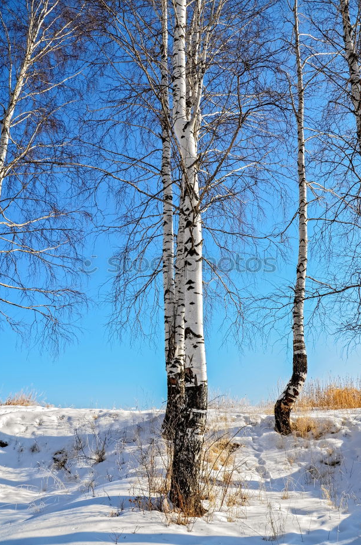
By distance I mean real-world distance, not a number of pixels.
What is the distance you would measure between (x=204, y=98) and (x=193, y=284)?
3969 mm

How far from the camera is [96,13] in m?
5.75

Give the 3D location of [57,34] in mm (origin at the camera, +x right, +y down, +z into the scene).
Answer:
(-2789, -5400, 8706)

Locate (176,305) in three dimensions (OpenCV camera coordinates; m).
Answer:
(-0.08, 0.62, 7.31)

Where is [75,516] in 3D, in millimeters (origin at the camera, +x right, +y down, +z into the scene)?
(-953, 2214, 3562)

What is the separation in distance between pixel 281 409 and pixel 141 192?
5.20m

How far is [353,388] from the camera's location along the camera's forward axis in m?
12.0

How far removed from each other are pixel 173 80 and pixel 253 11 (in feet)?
7.78

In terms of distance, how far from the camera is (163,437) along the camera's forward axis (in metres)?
6.87

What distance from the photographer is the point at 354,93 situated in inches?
253

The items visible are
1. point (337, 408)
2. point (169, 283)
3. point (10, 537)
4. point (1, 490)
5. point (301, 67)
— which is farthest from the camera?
point (337, 408)

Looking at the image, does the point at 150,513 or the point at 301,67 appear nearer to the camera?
the point at 150,513

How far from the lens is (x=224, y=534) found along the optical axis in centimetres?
348

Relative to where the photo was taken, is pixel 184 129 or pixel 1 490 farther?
pixel 1 490

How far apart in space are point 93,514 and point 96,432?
4109 mm

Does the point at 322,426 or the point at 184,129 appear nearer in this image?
the point at 184,129

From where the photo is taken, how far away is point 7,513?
14.8 ft

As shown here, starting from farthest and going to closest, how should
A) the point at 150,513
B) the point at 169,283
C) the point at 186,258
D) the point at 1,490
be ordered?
the point at 169,283, the point at 1,490, the point at 186,258, the point at 150,513

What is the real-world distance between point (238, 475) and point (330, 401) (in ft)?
21.1

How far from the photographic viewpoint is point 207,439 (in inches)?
247

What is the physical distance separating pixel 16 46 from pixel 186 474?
358 inches

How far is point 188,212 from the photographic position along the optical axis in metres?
4.72

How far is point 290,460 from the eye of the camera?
664 centimetres
